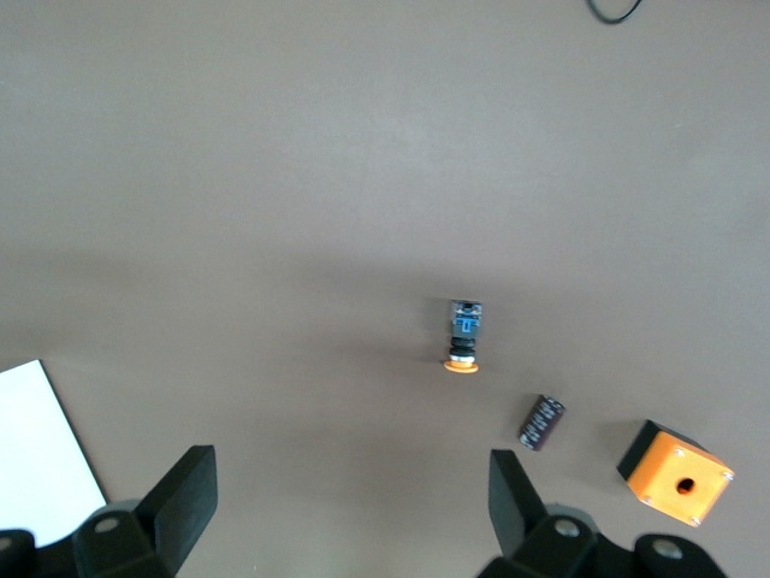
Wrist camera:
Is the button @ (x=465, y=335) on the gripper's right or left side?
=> Going by the photo, right.
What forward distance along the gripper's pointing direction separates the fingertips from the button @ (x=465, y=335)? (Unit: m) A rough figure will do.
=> Looks like 0.36m.
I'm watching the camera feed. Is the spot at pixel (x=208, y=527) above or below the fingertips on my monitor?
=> The spot at pixel (x=208, y=527) appears below the fingertips in the photo.
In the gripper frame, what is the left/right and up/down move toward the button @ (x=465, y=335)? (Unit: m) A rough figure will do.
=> Move the gripper 0.10m right and 0.03m down.
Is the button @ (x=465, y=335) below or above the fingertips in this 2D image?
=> In the 2D image, the button @ (x=465, y=335) is above the fingertips.
